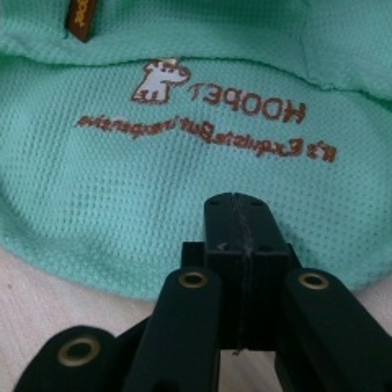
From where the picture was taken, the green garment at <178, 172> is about eleven centimetres away.
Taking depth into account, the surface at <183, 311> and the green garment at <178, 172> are five centimetres apart.
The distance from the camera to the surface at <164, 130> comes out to twelve centimetres.
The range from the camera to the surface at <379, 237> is nine centimetres.
